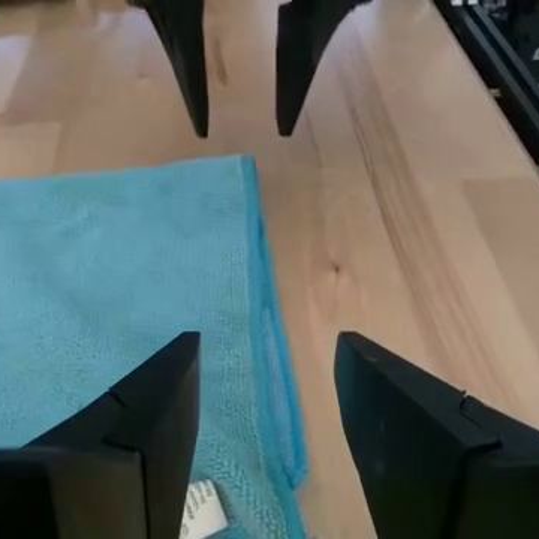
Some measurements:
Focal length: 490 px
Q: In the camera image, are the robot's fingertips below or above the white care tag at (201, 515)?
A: above
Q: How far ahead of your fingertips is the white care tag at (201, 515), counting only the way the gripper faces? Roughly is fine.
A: 40 millimeters
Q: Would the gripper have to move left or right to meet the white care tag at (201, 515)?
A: left
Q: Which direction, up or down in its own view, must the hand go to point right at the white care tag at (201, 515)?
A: down
